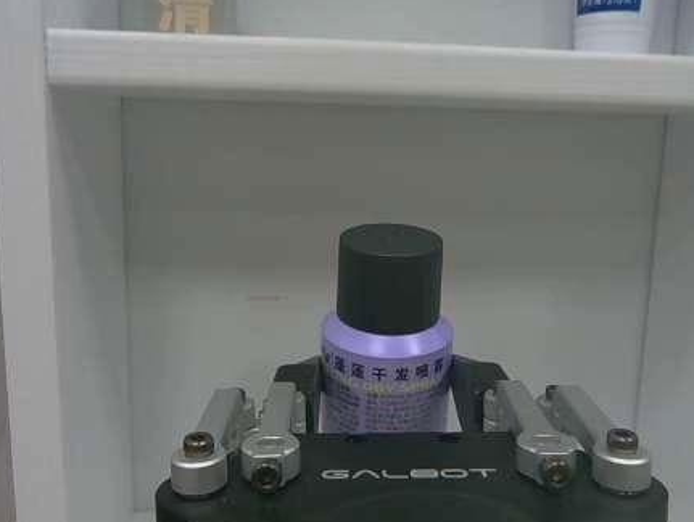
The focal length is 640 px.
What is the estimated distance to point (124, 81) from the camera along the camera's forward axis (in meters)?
0.188

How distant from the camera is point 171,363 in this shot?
30.0 centimetres

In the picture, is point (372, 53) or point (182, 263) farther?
point (182, 263)

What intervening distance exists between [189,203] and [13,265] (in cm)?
11.4

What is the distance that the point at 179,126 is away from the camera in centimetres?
28.4

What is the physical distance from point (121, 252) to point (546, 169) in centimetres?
20.1

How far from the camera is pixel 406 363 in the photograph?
6.95 inches

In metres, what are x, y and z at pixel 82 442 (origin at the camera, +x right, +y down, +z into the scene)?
(-0.087, 0.060, 0.213)

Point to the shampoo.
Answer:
(384,345)

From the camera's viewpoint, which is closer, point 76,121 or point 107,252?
point 76,121

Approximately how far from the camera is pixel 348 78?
0.645 ft

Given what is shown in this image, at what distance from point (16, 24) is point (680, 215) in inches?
11.08

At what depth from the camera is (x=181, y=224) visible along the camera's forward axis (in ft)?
0.958

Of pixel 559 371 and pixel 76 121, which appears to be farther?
pixel 559 371

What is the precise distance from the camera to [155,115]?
11.06 inches

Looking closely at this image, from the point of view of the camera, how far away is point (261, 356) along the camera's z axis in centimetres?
30.5

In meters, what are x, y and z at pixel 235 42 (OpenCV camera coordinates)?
(-0.034, -0.067, 0.191)

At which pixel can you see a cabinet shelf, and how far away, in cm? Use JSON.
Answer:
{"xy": [417, 73], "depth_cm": 19.8}

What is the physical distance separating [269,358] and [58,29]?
0.573ft
